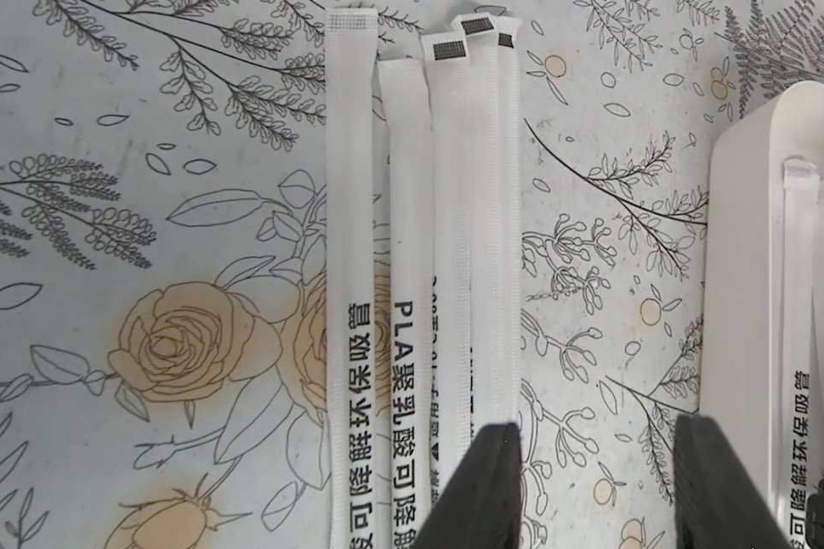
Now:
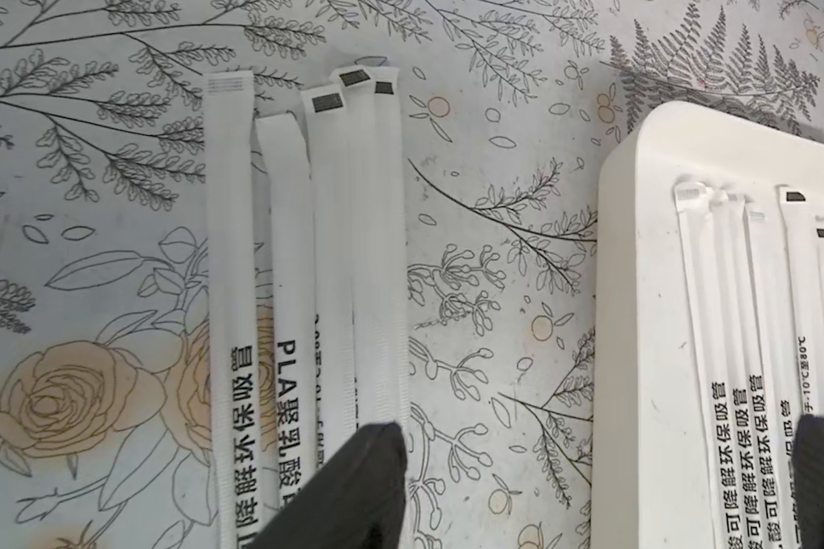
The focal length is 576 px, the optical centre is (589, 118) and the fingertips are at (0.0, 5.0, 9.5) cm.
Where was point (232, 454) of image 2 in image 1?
[348, 417]
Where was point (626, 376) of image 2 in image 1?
[741, 372]
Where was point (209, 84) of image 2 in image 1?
[332, 19]
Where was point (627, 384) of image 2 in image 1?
[743, 381]
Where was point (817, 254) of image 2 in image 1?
out of view
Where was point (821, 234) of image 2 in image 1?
out of view
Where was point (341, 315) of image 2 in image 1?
[457, 281]
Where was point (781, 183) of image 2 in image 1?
out of view
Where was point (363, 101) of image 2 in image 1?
[486, 52]
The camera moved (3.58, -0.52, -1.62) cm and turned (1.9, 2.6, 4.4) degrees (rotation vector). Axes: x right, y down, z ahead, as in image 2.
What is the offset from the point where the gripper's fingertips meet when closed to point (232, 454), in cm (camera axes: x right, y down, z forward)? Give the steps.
Same point in image 1: (348, 417)
Lens distortion: small
Without the rotation = (348, 417) rotated by (-1.9, -2.6, -4.4) degrees = (337, 467)
Parallax in x = 337 - 232 = 105 px
Pixels from centre = 337 - 589 = -252 px
Depth = (focal length * move right - pixels from centre * move ahead) / parallax = (576 * 3.58 - (-252) * (-1.62)) / 105 = (2062.08 - 408.24) / 105 = 1653.84 / 105 = 15.8 cm
Right of the camera: about -9.9 cm
Down from the camera: about 8.7 cm
Offset = (right, down, depth) - fingertips = (-9.9, 8.7, 15.8) - (0.0, 5.0, 9.5) = (-9.9, 3.7, 6.3) cm
Between the fingers? no
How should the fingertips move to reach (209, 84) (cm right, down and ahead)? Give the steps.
Same point in image 1: (332, 19)
Lens distortion: small
Without the rotation = (332, 19) rotated by (-1.9, -2.6, -4.4) degrees = (295, 58)
Parallax in x = 295 - 209 = 86 px
Pixels from centre = 295 - 589 = -294 px
Depth = (focal length * move right - pixels from centre * move ahead) / parallax = (576 * 3.58 - (-294) * (-1.62)) / 86 = (2062.08 - 476.28) / 86 = 1585.8 / 86 = 18.4 cm
Right of the camera = (x - centre x) * depth / focal length = (209 - 589) * 18.4 / 576 = -12.1 cm
Down from the camera = (y - centre y) * depth / focal length = (84 - 118) * 18.4 / 576 = -1.1 cm
Offset = (right, down, depth) - fingertips = (-12.1, -1.1, 18.4) - (0.0, 5.0, 9.5) = (-12.1, -6.1, 8.9) cm
Between the fingers? no
